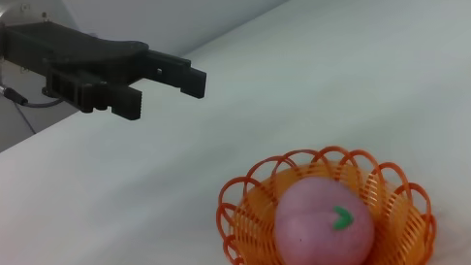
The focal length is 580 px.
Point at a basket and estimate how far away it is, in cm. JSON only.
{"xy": [396, 244], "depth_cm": 38.6}
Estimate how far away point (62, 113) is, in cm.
115.7
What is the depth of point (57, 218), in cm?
60.5
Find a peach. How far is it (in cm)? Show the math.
Pixel: (323, 229)
Edges: (274, 229), (374, 229)
Size in the image = 374 - 274 = 100 px
Physical size ~ 6.6 cm
Distance = focal length * physical size / size in the image = 580 * 6.6 / 100 = 38.3 cm
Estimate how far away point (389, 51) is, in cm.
64.3
